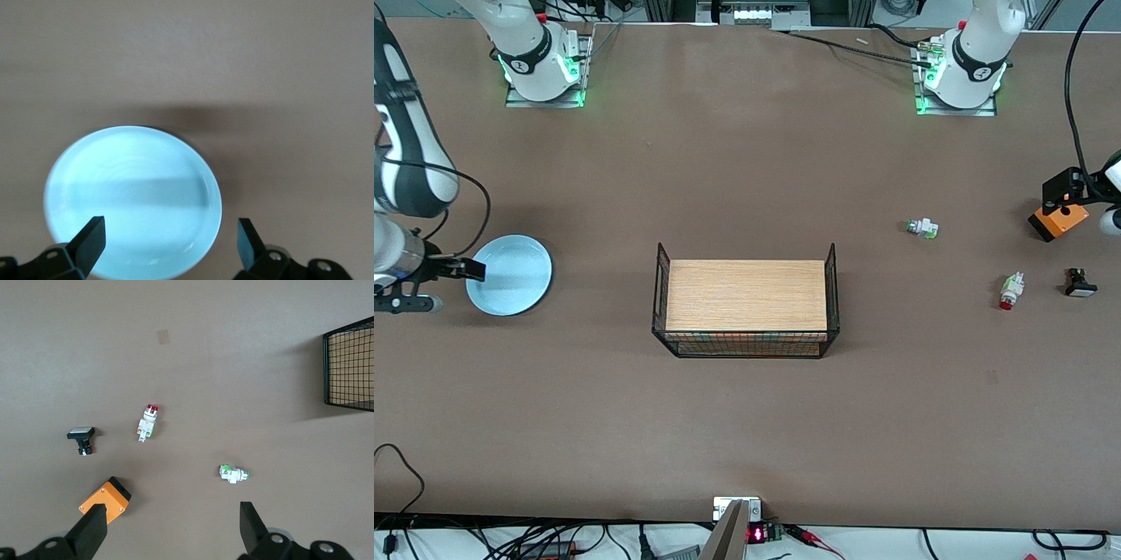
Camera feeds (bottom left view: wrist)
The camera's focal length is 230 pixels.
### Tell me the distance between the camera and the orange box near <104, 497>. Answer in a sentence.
In camera coordinates, the orange box near <104, 497> has a depth of 48.2 cm.

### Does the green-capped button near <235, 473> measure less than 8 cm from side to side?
yes

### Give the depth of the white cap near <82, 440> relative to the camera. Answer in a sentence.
The z-distance from the camera to the white cap near <82, 440> is 49.9 cm.

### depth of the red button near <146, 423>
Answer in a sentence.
The camera depth at the red button near <146, 423> is 49.0 cm.

